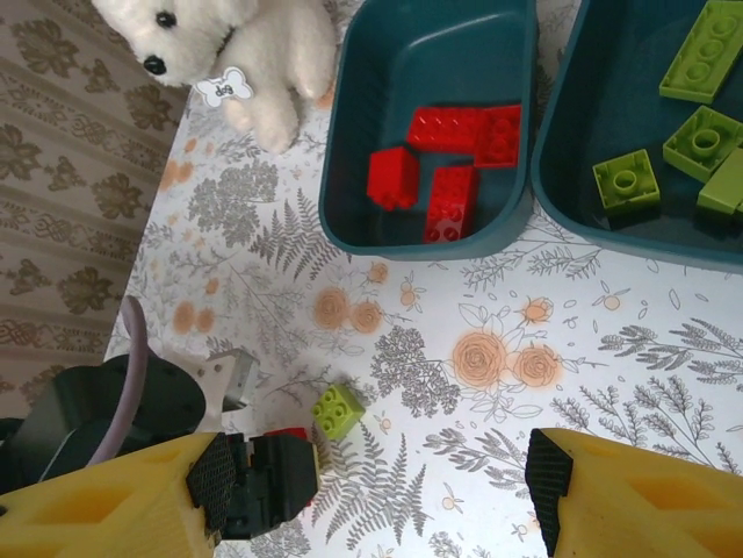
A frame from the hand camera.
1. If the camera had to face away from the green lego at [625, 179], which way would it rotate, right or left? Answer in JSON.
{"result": "left"}
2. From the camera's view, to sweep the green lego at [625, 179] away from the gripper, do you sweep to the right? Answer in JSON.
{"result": "yes"}
